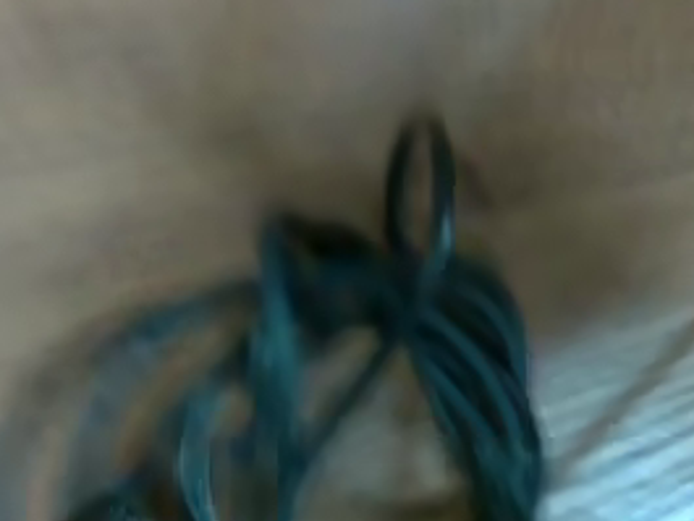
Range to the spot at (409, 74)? Approximately 18.1 centimeters
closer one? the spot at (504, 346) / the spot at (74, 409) The spot at (74, 409)
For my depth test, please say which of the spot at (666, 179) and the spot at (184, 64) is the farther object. The spot at (666, 179)
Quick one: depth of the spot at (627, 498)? Approximately 20.6 centimeters
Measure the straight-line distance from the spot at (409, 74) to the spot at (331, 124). Approximately 2.2 centimeters
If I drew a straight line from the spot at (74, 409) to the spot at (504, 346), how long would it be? Approximately 8.8 centimeters
